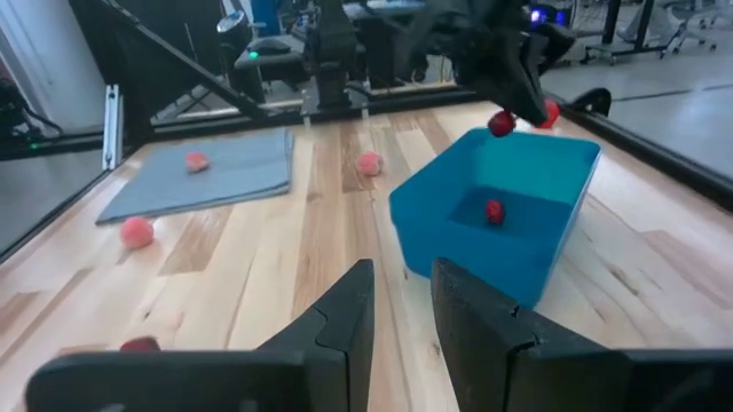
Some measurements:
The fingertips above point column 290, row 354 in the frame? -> Yes
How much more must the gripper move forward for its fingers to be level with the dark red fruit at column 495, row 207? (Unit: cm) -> 23.3 cm
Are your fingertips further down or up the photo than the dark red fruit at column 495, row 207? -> Down
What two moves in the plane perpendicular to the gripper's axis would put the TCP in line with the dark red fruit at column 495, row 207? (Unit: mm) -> Right 110 mm / down 68 mm
